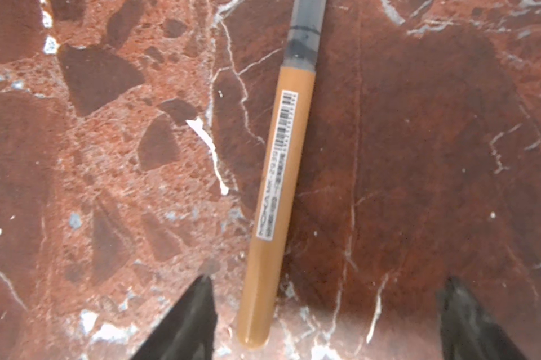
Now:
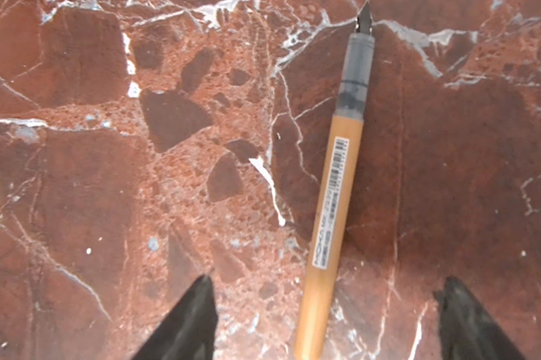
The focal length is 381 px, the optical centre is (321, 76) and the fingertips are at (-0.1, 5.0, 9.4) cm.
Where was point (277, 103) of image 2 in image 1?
[218, 56]
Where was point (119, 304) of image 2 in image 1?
[36, 291]
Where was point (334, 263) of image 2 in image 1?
[282, 234]
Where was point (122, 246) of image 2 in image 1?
[39, 225]
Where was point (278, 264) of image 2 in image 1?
[221, 238]
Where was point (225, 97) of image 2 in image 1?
[158, 51]
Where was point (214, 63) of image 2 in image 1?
[145, 12]
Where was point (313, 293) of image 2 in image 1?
[256, 268]
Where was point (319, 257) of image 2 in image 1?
[263, 228]
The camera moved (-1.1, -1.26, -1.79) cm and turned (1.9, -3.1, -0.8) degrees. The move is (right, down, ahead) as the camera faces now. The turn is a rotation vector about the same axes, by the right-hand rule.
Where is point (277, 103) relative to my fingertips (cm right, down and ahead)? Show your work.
In image 1: (218, 56)
Lens distortion: small
With the camera's turn undone = (218, 56) rotated by (-1.9, 3.1, 0.8) degrees = (240, 68)
Disparity in x = 240 - 277 = -37 px
Pixels from centre = 240 - 321 = -81 px
Depth = (focal length * move right - pixels from centre * move ahead) / disparity = (381 * (-1.1) - (-81) * (-1.79)) / (-37) = (-419.1 - 144.99) / (-37) = -564.09 / (-37) = 15.2 cm
Right of the camera = (x - centre x) * depth / focal length = (277 - 321) * 15.2 / 381 = -1.8 cm
Down from the camera = (y - centre y) * depth / focal length = (103 - 76) * 15.2 / 381 = 1.1 cm
Offset = (right, down, depth) - fingertips = (-1.8, 1.1, 15.2) - (-0.1, 5.0, 9.4) = (-1.7, -3.9, 5.8) cm
Would the fingertips close on that exact spot? no
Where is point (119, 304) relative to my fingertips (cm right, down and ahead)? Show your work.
In image 1: (36, 291)
Lens distortion: small
With the camera's turn undone = (36, 291) rotated by (-1.9, 3.1, 0.8) degrees = (59, 295)
Disparity in x = 59 - 119 = -60 px
Pixels from centre = 59 - 321 = -262 px
Depth = (focal length * move right - pixels from centre * move ahead) / disparity = (381 * (-1.1) - (-262) * (-1.79)) / (-60) = (-419.1 - 468.98) / (-60) = -888.08 / (-60) = 14.8 cm
Right of the camera: about -7.8 cm
Down from the camera: about 8.3 cm
Offset = (right, down, depth) - fingertips = (-7.8, 8.3, 14.8) - (-0.1, 5.0, 9.4) = (-7.7, 3.3, 5.4) cm
Would the fingertips close on that exact spot? no
